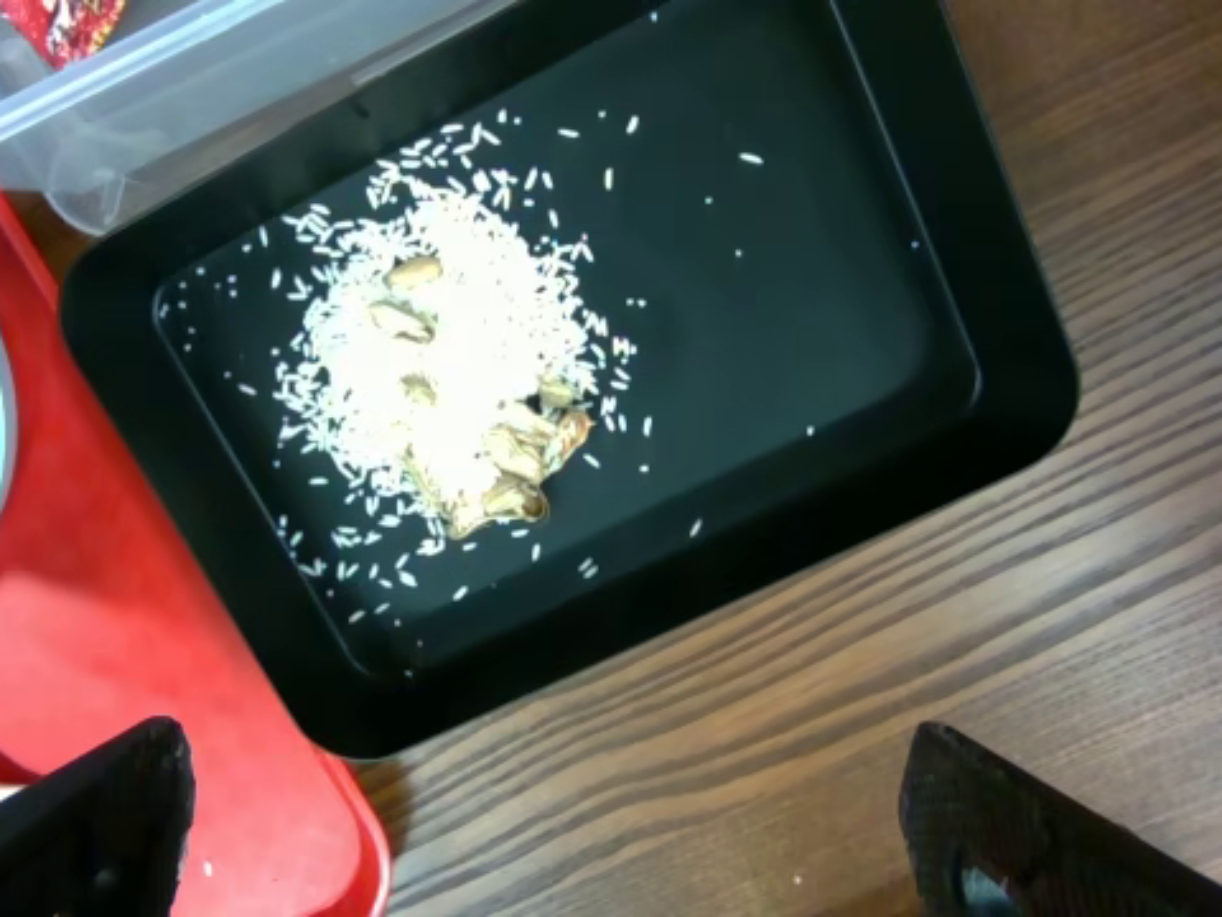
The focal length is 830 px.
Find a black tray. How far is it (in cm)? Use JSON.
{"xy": [854, 380], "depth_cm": 28.2}
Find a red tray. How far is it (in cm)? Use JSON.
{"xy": [80, 638], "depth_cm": 30.9}
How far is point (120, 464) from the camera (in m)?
0.295
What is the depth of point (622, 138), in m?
0.267
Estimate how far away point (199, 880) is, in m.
0.329
